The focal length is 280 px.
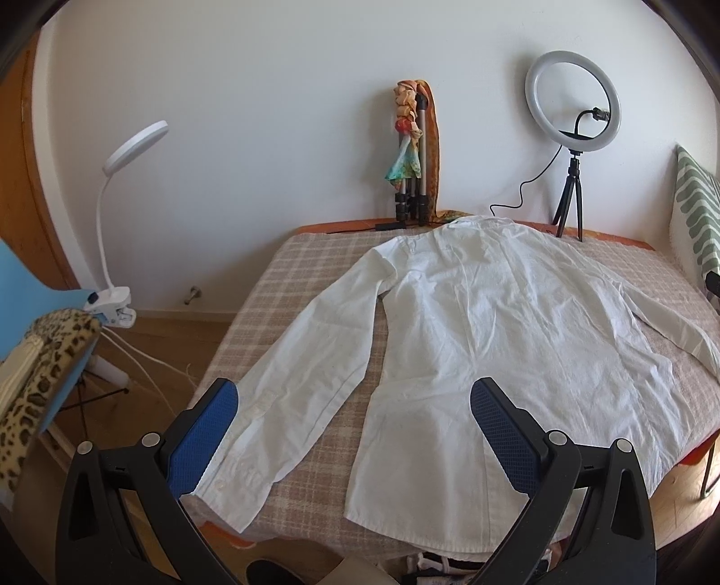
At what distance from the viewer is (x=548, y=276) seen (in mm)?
388

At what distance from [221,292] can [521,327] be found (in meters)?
0.907

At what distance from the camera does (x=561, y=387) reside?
227 mm

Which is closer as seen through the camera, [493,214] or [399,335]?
[399,335]

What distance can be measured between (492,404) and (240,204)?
76.6cm

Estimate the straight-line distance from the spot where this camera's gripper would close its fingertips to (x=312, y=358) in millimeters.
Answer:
185

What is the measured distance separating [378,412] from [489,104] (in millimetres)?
646

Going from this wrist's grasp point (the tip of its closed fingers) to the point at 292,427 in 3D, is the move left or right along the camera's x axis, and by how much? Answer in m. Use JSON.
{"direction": "left", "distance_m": 0.059}

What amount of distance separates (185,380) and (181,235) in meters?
0.485

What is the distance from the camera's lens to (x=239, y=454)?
221 mm

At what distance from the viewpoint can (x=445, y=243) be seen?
49.9 centimetres

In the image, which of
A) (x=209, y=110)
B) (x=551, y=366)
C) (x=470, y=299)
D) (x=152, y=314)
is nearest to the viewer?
(x=551, y=366)

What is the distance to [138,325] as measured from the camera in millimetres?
1026

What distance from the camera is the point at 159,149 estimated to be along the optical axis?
23.16 inches

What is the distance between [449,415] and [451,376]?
44 millimetres

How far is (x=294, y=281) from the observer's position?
0.470 meters

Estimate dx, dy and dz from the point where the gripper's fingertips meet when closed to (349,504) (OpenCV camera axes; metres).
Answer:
(-0.003, 0.132, 0.046)

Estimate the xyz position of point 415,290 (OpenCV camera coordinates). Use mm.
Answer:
(81, -10, 358)

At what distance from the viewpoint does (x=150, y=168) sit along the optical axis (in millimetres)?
626

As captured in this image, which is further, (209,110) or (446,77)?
(209,110)

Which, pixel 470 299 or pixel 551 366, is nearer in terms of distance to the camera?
pixel 551 366

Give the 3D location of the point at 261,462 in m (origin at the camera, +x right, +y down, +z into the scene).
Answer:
(-0.086, 0.154, 0.214)

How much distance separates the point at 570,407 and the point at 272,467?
0.997 ft

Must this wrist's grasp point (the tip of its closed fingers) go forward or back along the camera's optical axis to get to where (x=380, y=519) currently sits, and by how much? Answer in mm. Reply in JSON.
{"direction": "forward", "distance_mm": 34}

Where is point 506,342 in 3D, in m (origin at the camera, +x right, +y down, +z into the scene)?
(0.183, 0.055, 0.294)

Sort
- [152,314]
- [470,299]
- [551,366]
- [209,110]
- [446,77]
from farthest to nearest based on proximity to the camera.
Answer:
1. [152,314]
2. [209,110]
3. [446,77]
4. [470,299]
5. [551,366]

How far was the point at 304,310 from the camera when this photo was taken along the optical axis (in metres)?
0.365
